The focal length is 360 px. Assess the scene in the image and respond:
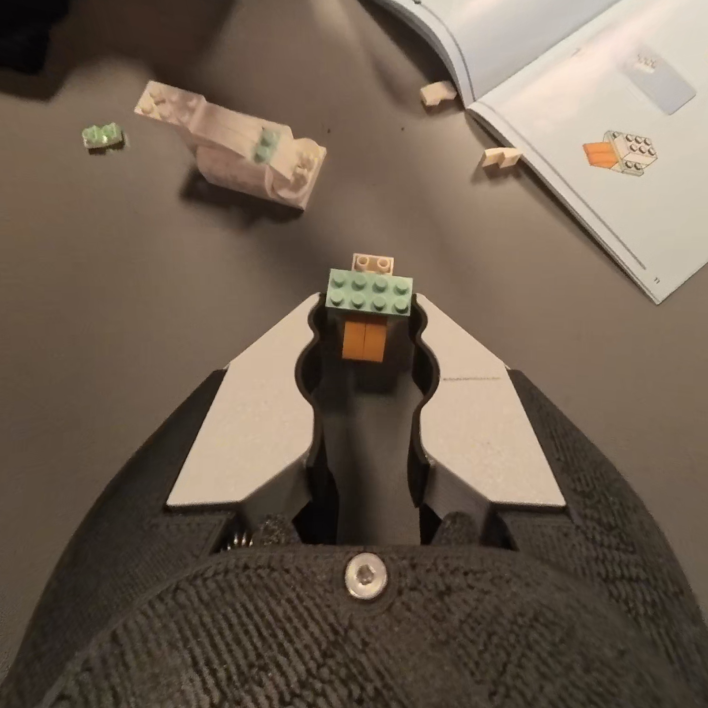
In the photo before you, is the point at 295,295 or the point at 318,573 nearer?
the point at 318,573

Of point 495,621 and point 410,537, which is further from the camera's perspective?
point 410,537

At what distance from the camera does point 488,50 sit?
0.156 metres

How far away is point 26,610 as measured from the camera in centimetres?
14.5

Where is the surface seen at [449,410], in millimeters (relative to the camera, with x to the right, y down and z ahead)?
(22, 13, 82)

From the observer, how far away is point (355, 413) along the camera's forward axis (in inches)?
5.86

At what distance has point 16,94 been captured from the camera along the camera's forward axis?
176 millimetres

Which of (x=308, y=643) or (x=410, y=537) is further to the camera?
(x=410, y=537)

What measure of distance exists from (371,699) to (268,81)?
0.223m

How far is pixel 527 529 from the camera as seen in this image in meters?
0.060

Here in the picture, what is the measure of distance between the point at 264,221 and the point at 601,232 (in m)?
0.152

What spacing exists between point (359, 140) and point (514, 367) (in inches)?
5.04

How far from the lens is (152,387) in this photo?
0.506 ft

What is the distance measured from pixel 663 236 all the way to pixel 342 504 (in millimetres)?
181

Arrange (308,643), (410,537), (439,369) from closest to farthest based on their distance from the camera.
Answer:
(308,643) → (439,369) → (410,537)

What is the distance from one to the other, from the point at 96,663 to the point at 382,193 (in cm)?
16.6

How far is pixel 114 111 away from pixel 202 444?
7.47 inches

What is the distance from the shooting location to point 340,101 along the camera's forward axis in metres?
0.168

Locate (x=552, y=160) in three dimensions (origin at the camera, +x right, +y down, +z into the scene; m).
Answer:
(0.092, -0.090, 0.154)

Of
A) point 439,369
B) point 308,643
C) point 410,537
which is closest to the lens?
point 308,643

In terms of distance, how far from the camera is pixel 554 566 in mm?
56

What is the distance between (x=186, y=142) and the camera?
15.2 centimetres

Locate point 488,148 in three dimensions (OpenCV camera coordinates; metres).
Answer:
(0.065, -0.099, 0.162)
